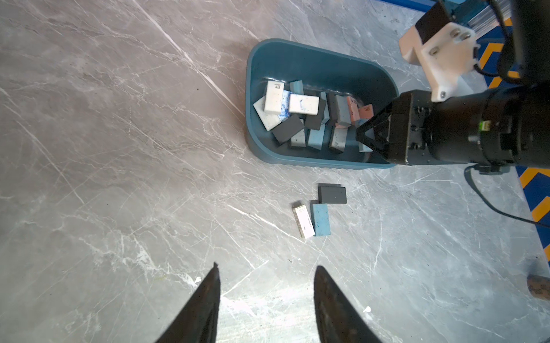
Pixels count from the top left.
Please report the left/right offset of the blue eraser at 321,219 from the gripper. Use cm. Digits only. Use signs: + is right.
7.7
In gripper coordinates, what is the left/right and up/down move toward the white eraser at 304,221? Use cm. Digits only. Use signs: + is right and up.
[5.0, -10.1]
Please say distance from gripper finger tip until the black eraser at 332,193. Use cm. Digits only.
22.8
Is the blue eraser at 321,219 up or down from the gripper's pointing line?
down
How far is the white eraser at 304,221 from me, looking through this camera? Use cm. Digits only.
27.6
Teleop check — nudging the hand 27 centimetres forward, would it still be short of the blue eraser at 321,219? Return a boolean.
False
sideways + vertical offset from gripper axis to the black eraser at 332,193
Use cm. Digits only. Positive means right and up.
[9.9, -8.1]
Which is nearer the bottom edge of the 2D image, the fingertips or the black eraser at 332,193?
The fingertips
